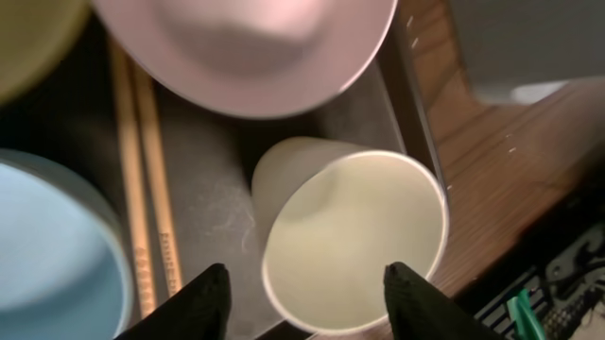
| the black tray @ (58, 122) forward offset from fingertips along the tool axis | 0.066 metres |
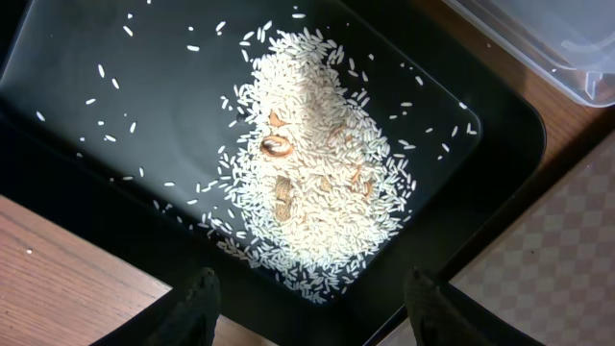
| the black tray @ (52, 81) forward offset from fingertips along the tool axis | 0.109 metres |
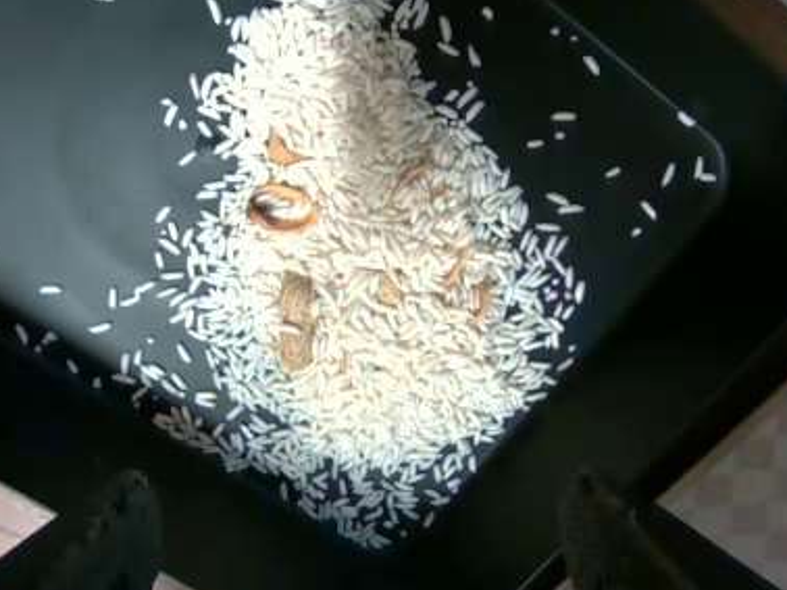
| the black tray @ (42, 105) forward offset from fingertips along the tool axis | 0.108 metres |
